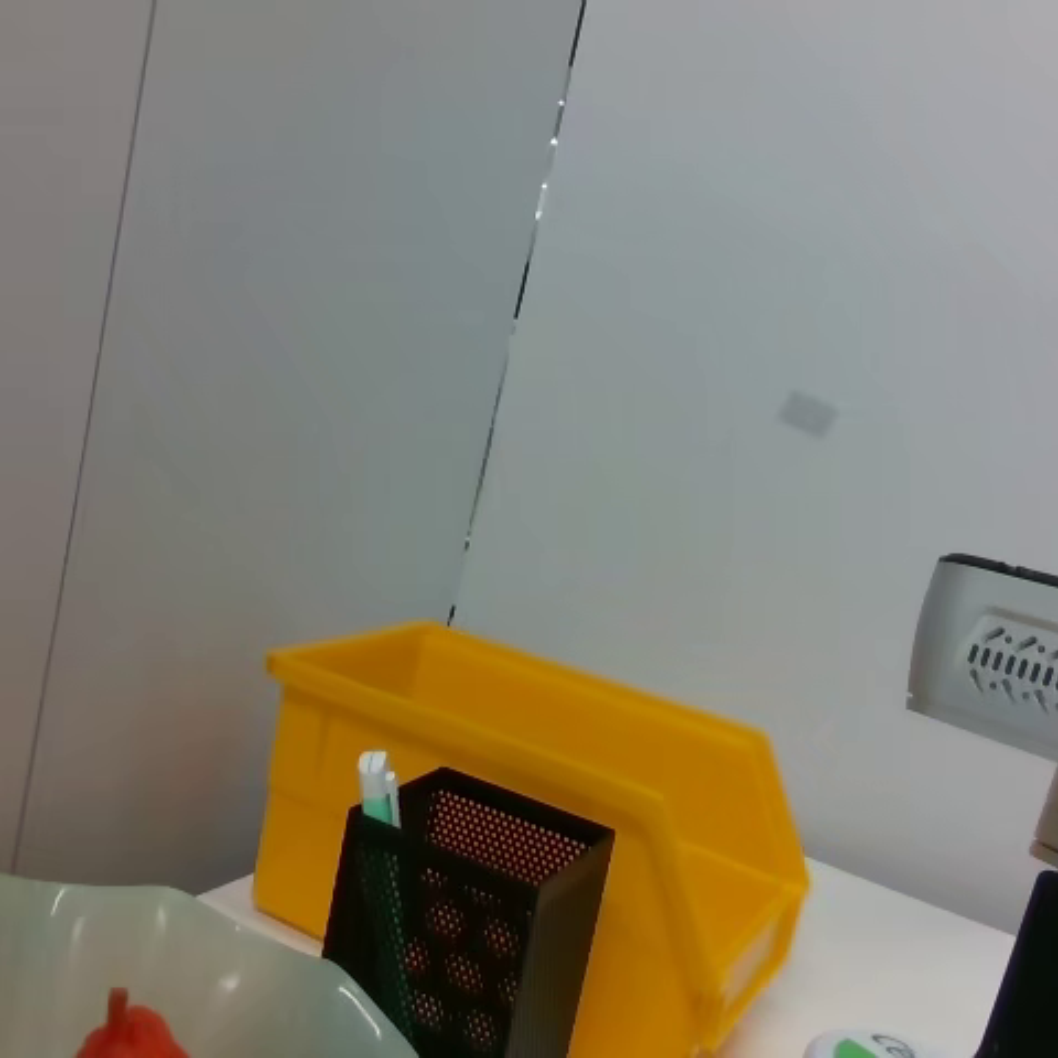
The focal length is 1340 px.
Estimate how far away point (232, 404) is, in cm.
63.0
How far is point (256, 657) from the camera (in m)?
0.70
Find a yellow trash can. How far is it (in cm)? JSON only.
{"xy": [697, 803], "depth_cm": 61.1}
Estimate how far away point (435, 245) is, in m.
0.77
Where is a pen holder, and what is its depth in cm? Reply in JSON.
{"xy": [463, 913], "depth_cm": 42.3}
